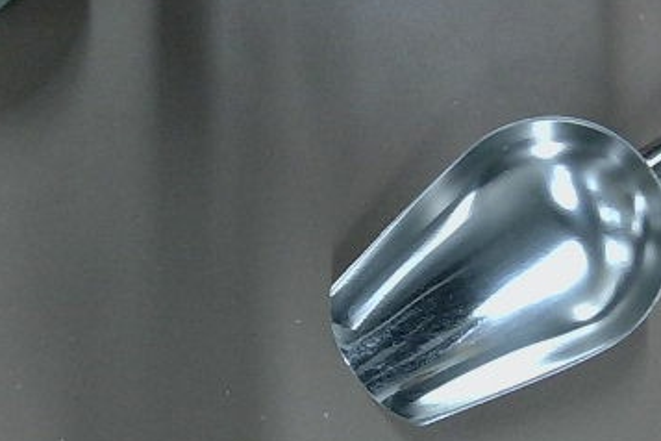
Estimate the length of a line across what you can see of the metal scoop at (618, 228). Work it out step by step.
True span: about 8.3 cm
Endpoints: (563, 117), (656, 302)
Span in pixels = sqrt((656 - 563)^2 + (302 - 117)^2) = 207 px
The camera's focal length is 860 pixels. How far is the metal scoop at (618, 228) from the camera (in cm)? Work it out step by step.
Depth = focal length * true span / span in pixels = 860 * 8.3 / 207 = 34.5 cm
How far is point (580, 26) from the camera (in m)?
0.380
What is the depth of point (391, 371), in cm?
36.3
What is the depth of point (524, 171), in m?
0.347
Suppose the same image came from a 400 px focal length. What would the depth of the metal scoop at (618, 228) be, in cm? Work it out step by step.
Depth = focal length * true span / span in pixels = 400 * 8.3 / 207 = 16.0 cm
